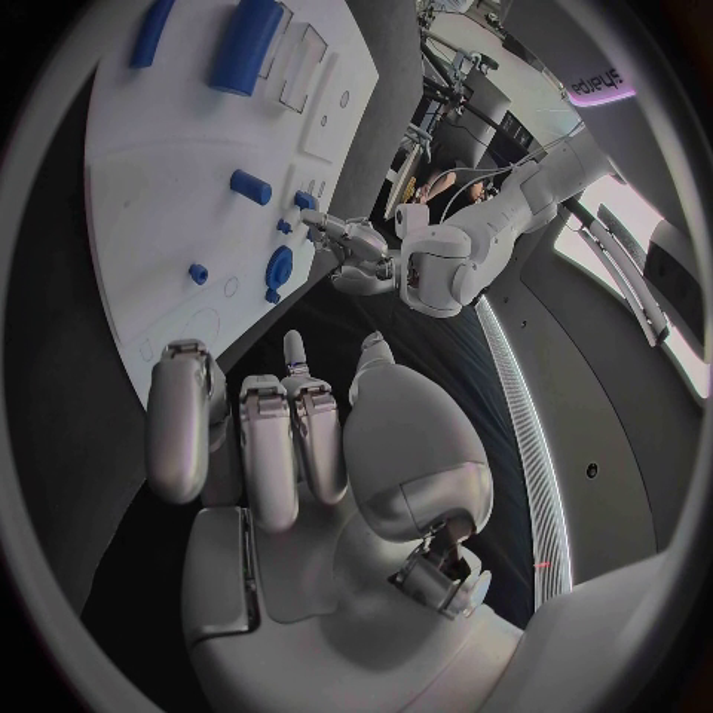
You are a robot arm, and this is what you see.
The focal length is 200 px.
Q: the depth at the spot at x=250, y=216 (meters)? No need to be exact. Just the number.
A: 0.18
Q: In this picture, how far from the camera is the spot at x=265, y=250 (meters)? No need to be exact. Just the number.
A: 0.25
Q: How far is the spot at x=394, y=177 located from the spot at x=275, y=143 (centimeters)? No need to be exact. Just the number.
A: 169
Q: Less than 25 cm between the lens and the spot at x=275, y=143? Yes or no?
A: yes
